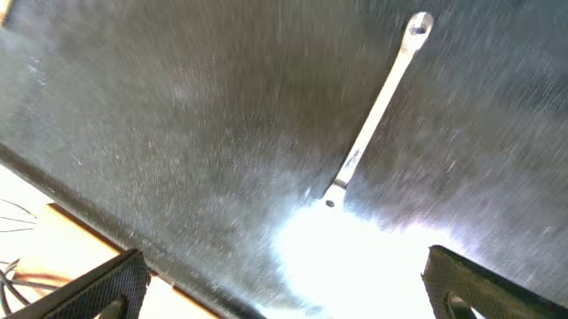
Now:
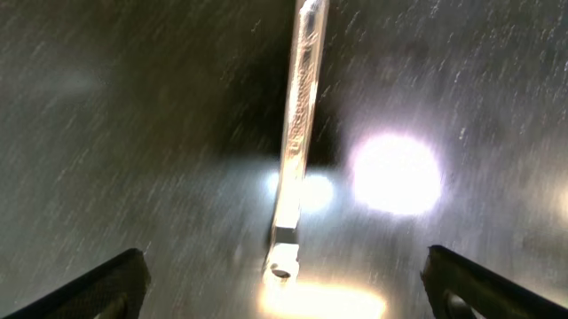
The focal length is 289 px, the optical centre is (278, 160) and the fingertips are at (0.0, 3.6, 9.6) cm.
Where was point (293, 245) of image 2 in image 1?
[343, 190]
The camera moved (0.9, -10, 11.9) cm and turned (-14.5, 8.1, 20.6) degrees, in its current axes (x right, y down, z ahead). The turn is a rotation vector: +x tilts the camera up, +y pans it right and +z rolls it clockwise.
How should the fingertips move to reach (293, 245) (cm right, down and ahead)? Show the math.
Same point in image 1: (343, 190)
Lens distortion: small
Corrected for the turn = (343, 190) rotated by (14.5, -8.1, -20.6) degrees = (296, 101)
Shift in y = 101 − 245 = -144 px
Pixels from centre = 101 − 160 = -59 px
Depth = (focal length × move down − pixels from centre × move ahead) / shift = (289 × (-10) − (-59) × 11.9) / (-144) = (-2890 − (-702.1)) / (-144) = -2187.9 / (-144) = 15.2 cm
Right of the camera = (x − centre x) × depth / focal length = (293 − 278) × 15.2 / 289 = 0.8 cm
Down from the camera = (y − centre y) × depth / focal length = (245 − 160) × 15.2 / 289 = 4.5 cm
Offset = (right, down, depth) − fingertips = (0.8, 4.5, 15.2) − (0.0, 3.6, 9.6) = (0.8, 0.9, 5.6) cm
Between the fingers? no
